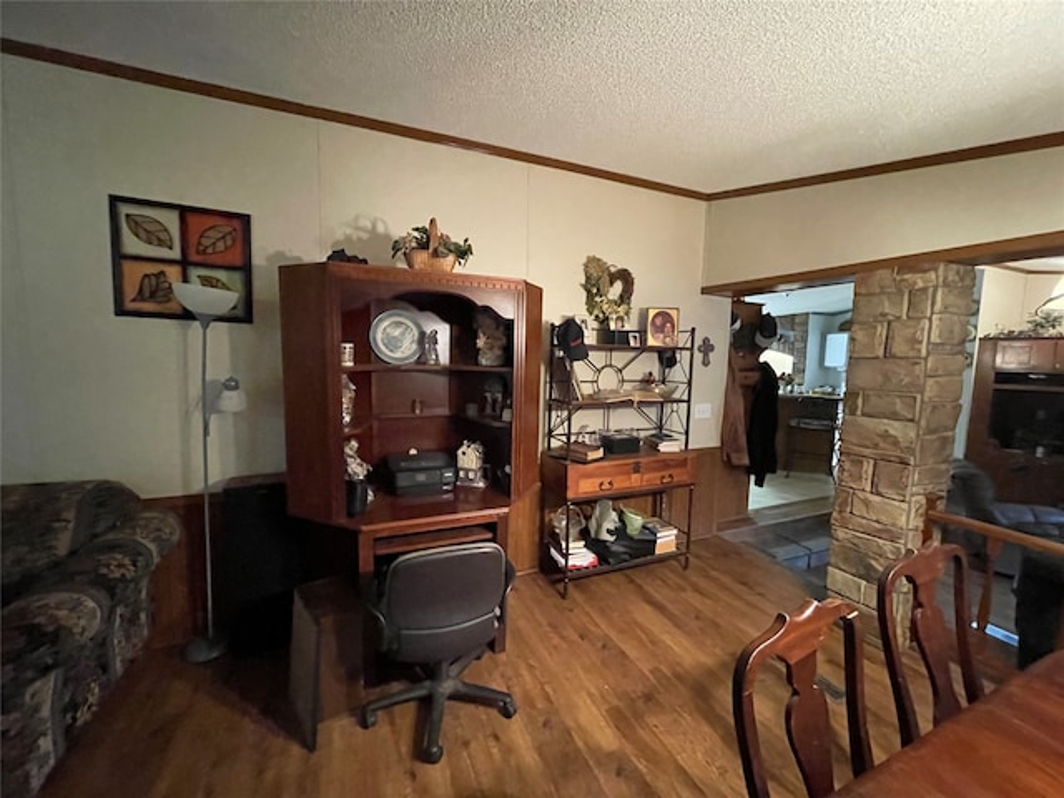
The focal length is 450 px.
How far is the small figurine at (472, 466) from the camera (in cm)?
246.3
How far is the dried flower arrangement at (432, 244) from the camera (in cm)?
208.6
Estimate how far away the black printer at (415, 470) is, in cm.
229.7
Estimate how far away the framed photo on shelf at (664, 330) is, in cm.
309.6
